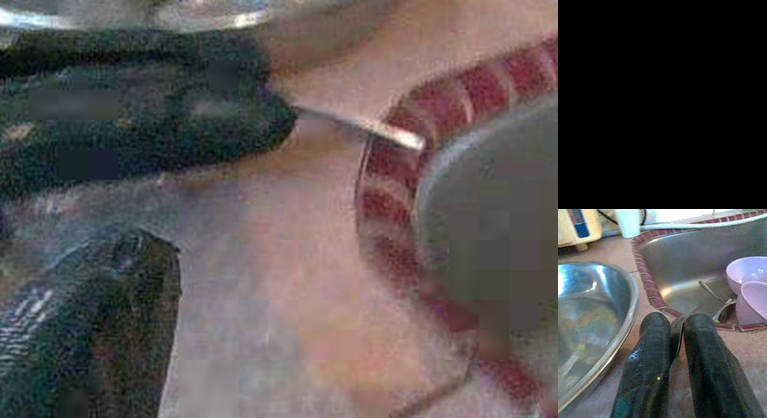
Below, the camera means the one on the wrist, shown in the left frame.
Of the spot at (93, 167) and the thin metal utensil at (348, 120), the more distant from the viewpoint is the thin metal utensil at (348, 120).
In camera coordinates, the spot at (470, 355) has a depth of 6.0 inches.
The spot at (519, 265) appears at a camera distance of 11.2 inches.
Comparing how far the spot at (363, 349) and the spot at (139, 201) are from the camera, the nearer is the spot at (363, 349).
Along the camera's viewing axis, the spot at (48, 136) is 6.7 inches out.
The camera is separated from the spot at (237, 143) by 7.3 inches.
